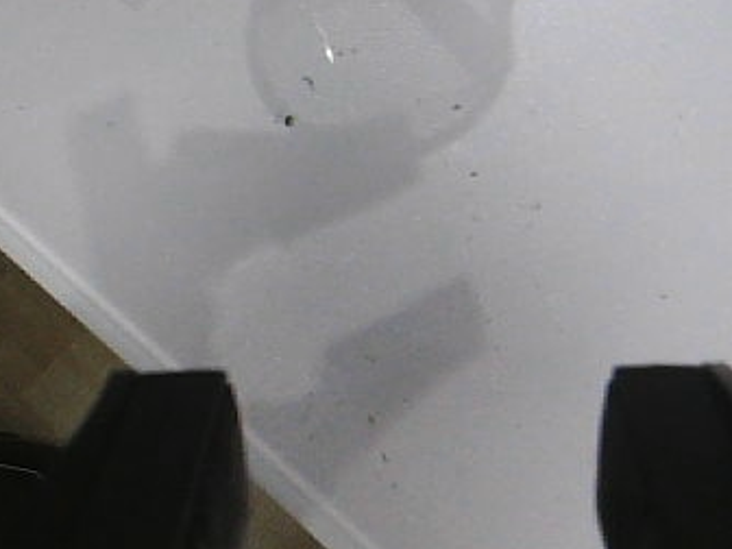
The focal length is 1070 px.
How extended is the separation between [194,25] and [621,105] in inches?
6.05

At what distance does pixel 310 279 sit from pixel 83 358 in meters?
0.87

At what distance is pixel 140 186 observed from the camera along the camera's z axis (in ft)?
1.19

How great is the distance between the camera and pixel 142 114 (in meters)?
0.37

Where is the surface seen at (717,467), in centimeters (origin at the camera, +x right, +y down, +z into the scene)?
(3.0, 1.6, 9.4)

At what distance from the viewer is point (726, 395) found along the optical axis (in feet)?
0.33

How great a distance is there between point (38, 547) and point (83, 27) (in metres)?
0.32

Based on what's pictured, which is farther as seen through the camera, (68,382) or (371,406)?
(68,382)

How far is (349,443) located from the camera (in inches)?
13.43

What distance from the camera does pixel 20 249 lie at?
357 millimetres

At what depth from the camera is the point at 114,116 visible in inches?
14.48

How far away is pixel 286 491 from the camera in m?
0.34

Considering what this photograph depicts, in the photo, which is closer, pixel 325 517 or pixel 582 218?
pixel 325 517

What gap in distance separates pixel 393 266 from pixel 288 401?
55 mm

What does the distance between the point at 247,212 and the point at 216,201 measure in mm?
11

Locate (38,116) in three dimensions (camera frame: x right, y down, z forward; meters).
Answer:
(-0.112, -0.054, 0.367)

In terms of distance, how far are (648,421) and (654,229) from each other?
27.0 centimetres

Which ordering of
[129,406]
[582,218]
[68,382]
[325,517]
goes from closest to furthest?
[129,406] < [325,517] < [582,218] < [68,382]

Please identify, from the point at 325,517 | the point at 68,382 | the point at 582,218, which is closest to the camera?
the point at 325,517

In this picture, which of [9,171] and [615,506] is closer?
[615,506]

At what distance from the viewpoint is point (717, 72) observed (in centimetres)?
37.4

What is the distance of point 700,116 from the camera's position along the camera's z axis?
370 millimetres

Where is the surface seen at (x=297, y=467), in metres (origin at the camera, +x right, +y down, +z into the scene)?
(-0.021, 0.059, 0.339)
